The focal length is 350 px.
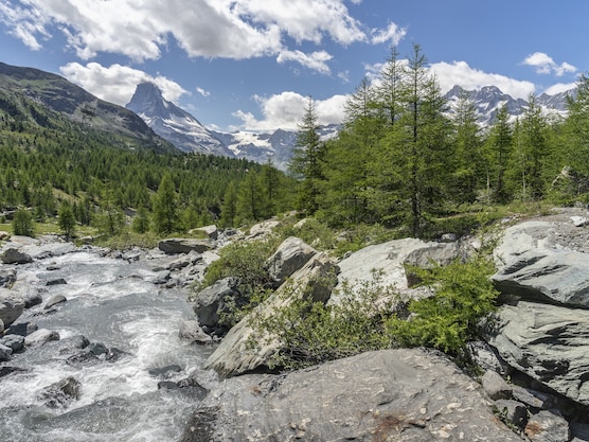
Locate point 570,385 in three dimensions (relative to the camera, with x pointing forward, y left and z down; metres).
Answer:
(6.74, -5.26, 3.13)

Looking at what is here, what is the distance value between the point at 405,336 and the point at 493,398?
246cm

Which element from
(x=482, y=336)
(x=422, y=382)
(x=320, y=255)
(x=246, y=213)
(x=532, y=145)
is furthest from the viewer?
(x=246, y=213)

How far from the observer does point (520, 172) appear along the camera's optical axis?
37103 millimetres

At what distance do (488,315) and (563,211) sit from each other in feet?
43.2

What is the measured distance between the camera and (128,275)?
30036mm

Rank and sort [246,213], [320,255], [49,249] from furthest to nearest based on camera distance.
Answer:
[246,213] > [49,249] > [320,255]

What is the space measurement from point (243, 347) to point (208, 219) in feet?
232

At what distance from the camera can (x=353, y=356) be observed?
29.5 ft

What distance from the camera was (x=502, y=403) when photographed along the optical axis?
22.4 feet

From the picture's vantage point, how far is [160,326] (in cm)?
1784

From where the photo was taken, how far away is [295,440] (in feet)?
22.0

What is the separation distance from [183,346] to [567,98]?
41550 mm

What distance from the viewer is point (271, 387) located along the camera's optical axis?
28.9 feet

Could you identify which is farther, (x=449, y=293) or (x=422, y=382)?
(x=449, y=293)

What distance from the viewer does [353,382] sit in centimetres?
776

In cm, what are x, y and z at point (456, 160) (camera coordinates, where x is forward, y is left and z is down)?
(1959, -896, -335)

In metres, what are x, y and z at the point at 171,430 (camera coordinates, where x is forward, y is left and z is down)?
(9.55, 3.35, 5.69)

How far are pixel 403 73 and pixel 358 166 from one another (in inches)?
282

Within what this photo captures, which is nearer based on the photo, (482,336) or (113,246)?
(482,336)

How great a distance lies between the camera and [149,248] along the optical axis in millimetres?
46349

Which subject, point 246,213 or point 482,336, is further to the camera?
point 246,213

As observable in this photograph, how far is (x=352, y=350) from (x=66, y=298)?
68.1 ft
